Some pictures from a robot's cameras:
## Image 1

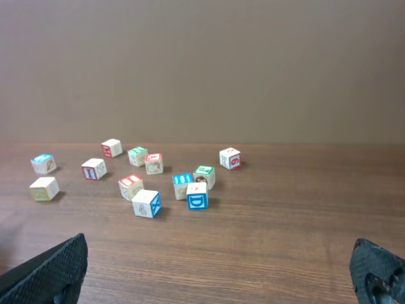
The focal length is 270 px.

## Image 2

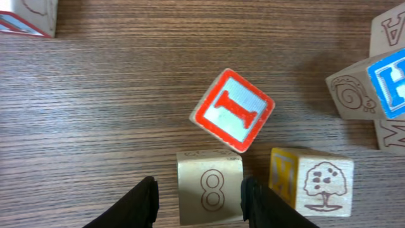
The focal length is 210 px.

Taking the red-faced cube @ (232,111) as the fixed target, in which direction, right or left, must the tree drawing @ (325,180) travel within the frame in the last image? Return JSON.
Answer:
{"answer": "left"}
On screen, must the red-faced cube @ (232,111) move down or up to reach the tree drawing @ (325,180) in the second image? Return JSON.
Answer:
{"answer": "down"}
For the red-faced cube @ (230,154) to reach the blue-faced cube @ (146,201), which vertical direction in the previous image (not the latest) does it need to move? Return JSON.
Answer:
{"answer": "down"}
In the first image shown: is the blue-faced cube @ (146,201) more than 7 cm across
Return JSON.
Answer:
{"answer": false}
